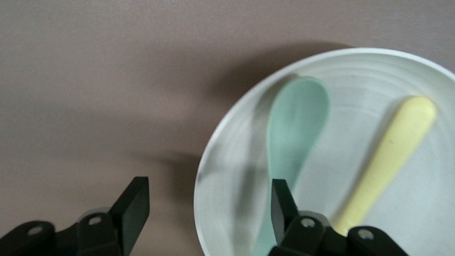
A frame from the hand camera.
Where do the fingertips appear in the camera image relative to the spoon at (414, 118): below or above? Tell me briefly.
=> The fingertips appear below the spoon at (414, 118) in the camera image.
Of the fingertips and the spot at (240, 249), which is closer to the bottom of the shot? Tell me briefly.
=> The spot at (240, 249) is nearer the bottom of the shot than the fingertips.
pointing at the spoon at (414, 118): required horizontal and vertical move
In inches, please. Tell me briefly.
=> Roughly 5.2 inches to the right and 1.6 inches up.
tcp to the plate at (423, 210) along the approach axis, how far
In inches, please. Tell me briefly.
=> 1.9 inches along the approach axis.
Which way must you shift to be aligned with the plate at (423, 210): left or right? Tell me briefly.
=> Should be right.
